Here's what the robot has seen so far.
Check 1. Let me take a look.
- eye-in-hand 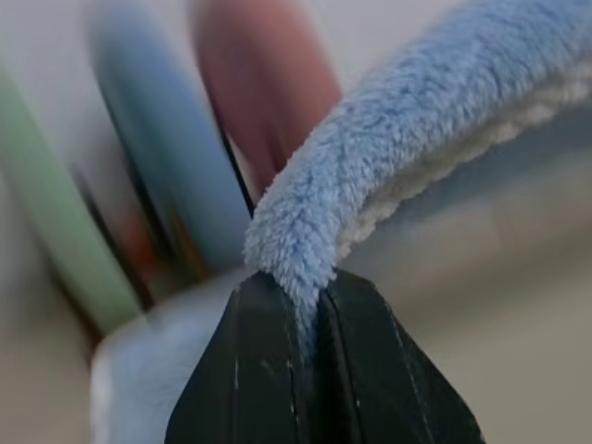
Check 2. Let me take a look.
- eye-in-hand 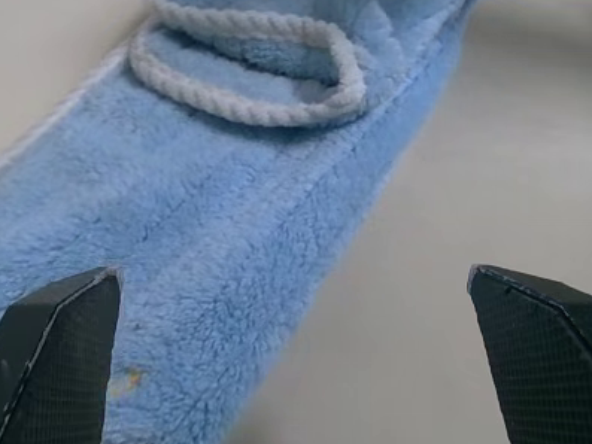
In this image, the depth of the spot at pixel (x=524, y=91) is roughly 243 mm.
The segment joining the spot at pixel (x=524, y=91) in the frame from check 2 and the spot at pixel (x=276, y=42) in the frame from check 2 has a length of 102 mm.
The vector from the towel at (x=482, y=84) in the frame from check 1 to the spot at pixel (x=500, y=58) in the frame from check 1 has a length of 5 mm.
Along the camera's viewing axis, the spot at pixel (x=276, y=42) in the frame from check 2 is 215 mm out.
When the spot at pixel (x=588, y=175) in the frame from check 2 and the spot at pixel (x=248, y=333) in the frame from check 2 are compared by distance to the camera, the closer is the spot at pixel (x=248, y=333) in the frame from check 2.
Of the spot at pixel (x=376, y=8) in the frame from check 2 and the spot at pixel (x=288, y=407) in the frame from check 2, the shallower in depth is the spot at pixel (x=288, y=407) in the frame from check 2.
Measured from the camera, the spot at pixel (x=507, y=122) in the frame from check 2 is 227 mm away.
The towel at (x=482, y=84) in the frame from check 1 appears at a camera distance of 94 mm.
